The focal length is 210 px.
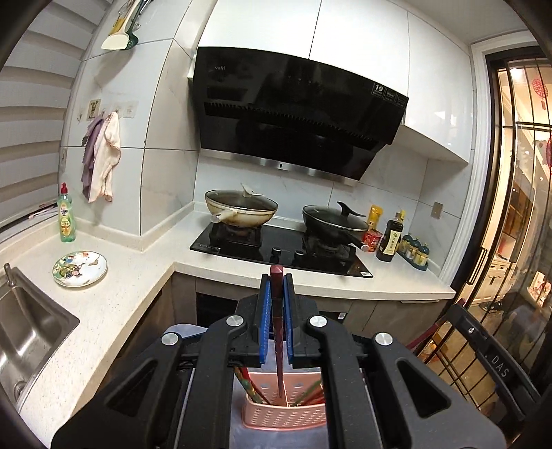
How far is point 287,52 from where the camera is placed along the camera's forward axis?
0.623 m

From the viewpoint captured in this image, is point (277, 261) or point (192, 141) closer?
point (277, 261)

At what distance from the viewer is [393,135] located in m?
0.785

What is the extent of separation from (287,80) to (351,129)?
1.098 ft

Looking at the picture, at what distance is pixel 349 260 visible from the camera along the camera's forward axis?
36.85 inches

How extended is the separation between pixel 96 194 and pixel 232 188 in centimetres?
76.6

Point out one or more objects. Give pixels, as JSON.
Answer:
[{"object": "pink caddy", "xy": [284, 414]}, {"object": "dark red chopstick", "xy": [278, 349]}]

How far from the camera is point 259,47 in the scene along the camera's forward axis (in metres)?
0.610

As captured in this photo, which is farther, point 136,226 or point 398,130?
point 398,130

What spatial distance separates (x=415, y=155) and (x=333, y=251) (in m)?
0.909

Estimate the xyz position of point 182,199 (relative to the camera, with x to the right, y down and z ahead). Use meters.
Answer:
(-0.490, -0.127, 1.019)

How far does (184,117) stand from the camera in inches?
30.51

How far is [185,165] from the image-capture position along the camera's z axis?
954 millimetres

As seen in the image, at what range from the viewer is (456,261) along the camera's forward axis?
2.685 feet

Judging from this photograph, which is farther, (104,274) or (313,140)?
(313,140)

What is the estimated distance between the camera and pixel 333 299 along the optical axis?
741 millimetres

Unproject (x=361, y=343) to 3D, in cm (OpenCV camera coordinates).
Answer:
(3.2, 4.5, 6.7)

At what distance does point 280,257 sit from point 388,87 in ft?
2.835
